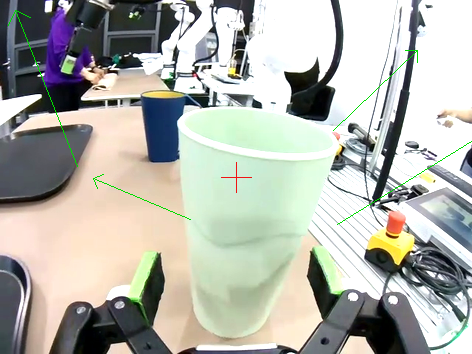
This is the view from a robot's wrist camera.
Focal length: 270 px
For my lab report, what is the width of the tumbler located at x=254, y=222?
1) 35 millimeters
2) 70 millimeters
2
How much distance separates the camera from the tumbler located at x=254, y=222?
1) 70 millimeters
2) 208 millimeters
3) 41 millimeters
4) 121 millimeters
4
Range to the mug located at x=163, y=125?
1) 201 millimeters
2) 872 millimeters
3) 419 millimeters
3
